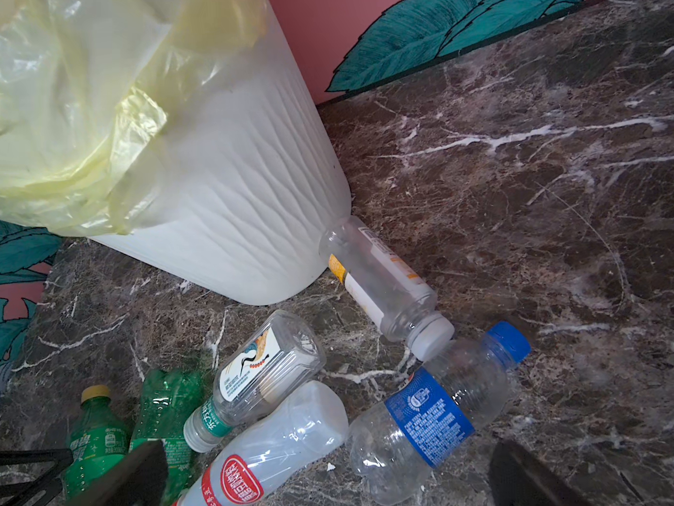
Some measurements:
- estimated 3D distance, the orange-label bottle at 383,278 to the red-label bottle at 267,455: 171mm.
- closer to viewer the orange-label bottle at 383,278 vs the blue-label bottle at 433,414: The blue-label bottle.
- more distant: the red-label bottle at 267,455 or the surface at 115,121: The red-label bottle at 267,455.
